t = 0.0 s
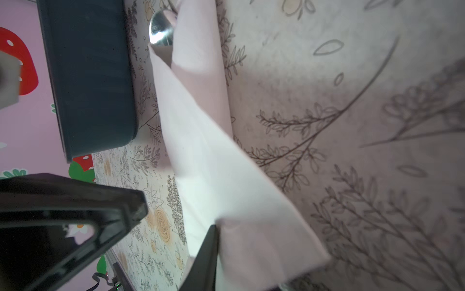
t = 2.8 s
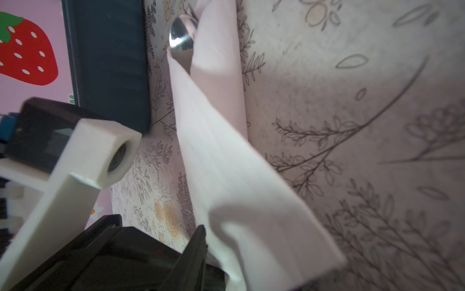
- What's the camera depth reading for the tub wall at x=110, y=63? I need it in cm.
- Somewhere near 16.2 centimetres.
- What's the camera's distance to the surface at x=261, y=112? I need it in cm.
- It's roughly 8.7 centimetres from the lens.
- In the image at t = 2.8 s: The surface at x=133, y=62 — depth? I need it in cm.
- Maybe 18.0 centimetres.
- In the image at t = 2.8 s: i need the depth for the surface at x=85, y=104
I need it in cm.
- Approximately 14.9 centimetres.
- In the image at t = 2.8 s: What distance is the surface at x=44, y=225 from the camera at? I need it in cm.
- It's 7.1 centimetres away.
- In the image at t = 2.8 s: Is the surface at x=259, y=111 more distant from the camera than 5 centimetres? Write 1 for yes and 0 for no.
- 1
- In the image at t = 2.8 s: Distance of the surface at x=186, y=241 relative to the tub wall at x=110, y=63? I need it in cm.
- Approximately 18.7 centimetres.
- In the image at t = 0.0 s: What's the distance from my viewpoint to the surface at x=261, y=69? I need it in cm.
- The camera is 7.6 centimetres from the surface at x=261, y=69.
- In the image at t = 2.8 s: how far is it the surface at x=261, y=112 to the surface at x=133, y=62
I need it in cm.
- My estimate is 16.8 centimetres.
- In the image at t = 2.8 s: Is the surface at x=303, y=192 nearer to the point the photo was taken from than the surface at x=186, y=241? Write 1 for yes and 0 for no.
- 1
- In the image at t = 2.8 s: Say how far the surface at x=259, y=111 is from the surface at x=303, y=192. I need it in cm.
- It comes to 4.3 centimetres.
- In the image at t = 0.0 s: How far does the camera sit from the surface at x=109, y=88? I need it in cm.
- It's 16.9 centimetres away.
